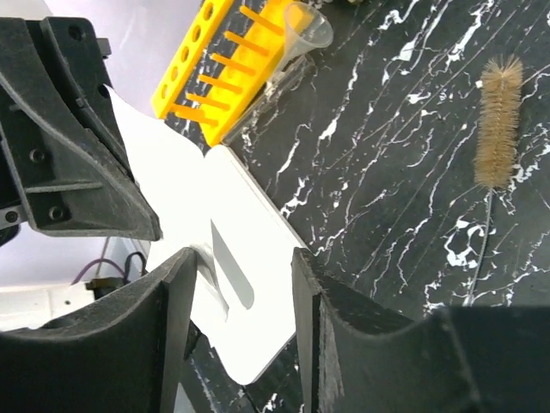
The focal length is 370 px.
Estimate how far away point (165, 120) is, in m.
0.708
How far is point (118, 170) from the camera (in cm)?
15.8
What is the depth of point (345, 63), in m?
0.410
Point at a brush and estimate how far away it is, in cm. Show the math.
Pixel: (498, 120)
Edges: (474, 178), (509, 181)
Apparent span = √((509 - 474)² + (181 - 178)²) = 35 px
Actual span ≈ 2.6 cm
Depth = focal length · actual span / apparent span = 370 · 2.6 / 35 = 27.5 cm
